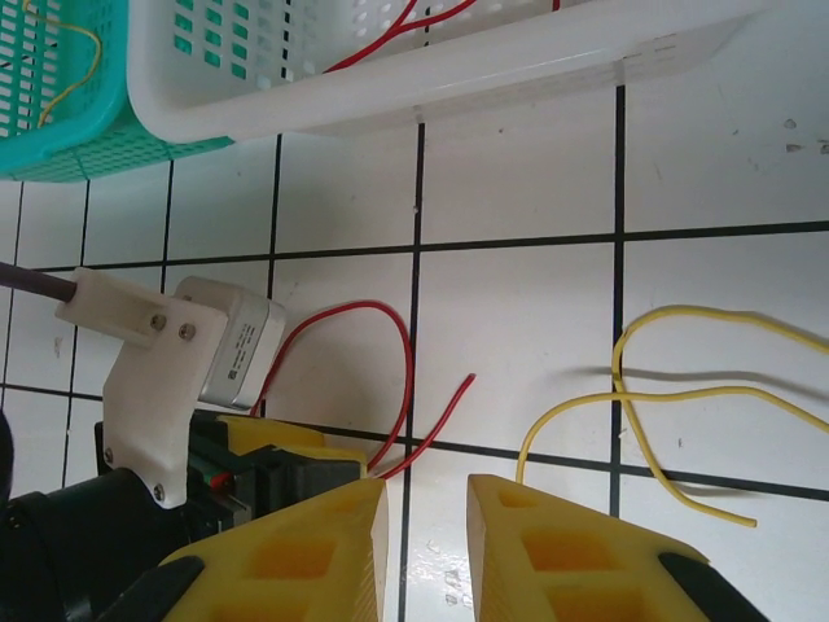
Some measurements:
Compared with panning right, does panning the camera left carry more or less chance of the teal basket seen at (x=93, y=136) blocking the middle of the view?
more
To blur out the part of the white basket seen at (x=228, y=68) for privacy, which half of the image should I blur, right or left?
left
